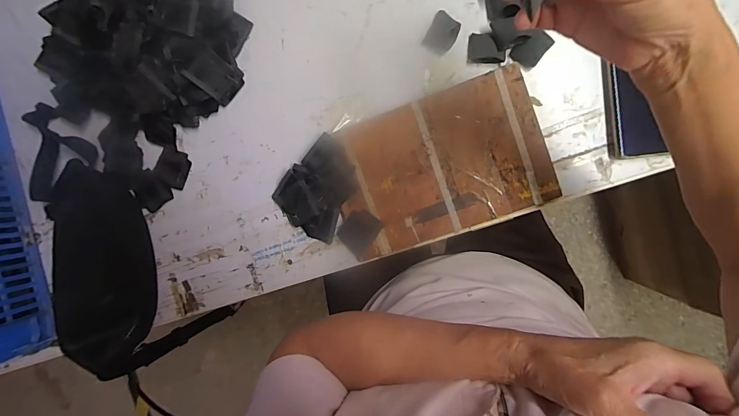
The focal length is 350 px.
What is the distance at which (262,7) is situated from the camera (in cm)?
49.1

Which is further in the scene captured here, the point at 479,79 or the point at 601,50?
the point at 479,79

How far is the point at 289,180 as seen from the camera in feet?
1.595

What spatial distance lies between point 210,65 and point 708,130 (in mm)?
510

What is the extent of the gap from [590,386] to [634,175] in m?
0.342

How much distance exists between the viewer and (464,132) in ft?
1.494

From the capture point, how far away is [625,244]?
1111mm

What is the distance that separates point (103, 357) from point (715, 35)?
0.712 m

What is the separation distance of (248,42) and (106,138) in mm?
269

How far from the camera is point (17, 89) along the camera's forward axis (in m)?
0.559

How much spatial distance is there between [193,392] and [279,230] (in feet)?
4.213

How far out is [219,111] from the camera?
1.672 feet

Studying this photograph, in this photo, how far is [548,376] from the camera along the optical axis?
0.231 meters

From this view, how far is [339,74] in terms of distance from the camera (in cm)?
48.9

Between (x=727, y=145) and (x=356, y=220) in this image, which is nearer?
(x=727, y=145)

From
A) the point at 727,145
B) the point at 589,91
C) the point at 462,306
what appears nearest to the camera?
the point at 727,145

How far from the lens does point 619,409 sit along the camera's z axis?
202 mm

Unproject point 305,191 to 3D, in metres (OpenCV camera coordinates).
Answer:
(-0.085, -0.022, 0.476)

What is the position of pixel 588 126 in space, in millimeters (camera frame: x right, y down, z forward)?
(277, -104, 448)

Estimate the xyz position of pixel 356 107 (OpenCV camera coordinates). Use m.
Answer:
(-0.018, -0.138, 0.486)

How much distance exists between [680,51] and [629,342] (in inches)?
7.64

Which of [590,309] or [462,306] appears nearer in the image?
[462,306]

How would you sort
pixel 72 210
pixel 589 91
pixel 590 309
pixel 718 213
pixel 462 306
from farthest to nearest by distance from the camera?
pixel 590 309, pixel 72 210, pixel 589 91, pixel 462 306, pixel 718 213
